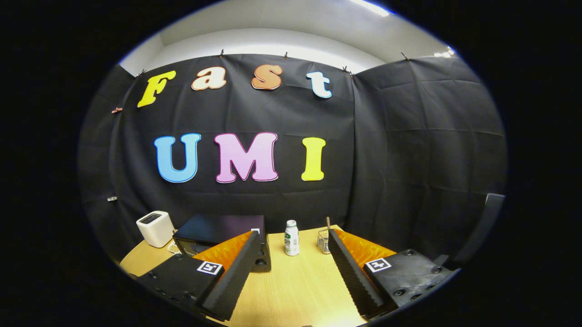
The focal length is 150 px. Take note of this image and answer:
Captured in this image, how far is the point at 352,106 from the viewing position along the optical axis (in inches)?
43.63

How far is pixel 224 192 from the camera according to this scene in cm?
79.9

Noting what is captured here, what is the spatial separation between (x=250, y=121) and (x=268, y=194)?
525 mm

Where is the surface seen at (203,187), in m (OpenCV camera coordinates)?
(-0.529, 0.123, 0.753)

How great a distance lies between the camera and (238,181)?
82.5 centimetres

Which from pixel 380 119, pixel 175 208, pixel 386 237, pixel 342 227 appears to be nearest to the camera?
pixel 175 208

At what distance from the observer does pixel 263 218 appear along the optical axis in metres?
0.58

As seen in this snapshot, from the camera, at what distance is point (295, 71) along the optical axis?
923 mm

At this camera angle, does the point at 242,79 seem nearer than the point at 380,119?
Yes

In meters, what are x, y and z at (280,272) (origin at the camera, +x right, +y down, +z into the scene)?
(-0.051, 0.440, 0.423)

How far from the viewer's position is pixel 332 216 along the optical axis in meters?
1.07

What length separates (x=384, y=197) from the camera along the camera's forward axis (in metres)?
0.88

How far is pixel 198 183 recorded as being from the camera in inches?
29.19

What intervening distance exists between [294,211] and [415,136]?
38.80 inches

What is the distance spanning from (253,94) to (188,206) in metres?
0.91

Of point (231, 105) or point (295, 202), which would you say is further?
point (295, 202)

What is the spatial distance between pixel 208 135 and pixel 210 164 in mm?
197
